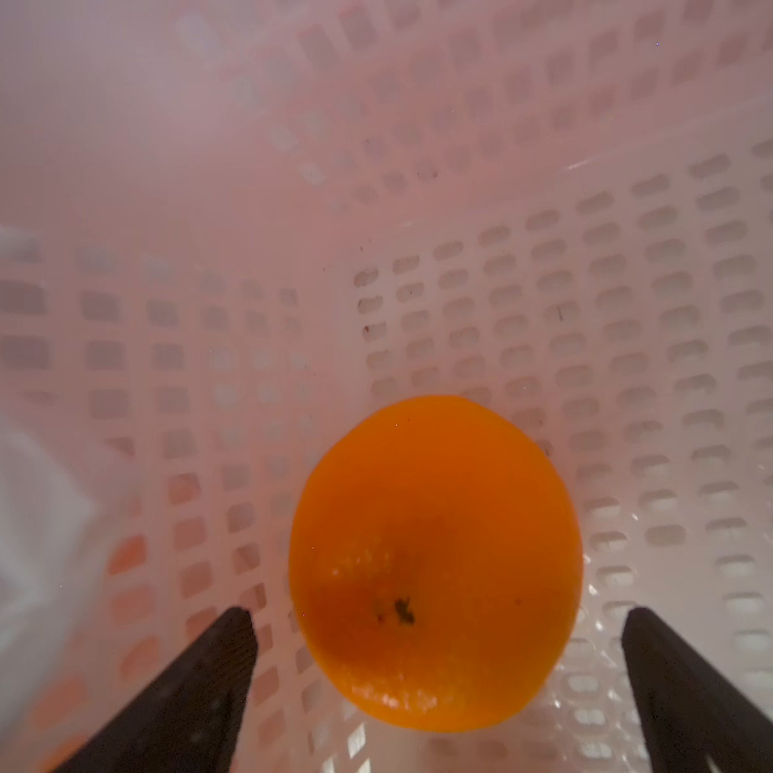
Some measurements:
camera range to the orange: 0.092 m
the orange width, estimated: 0.072 m
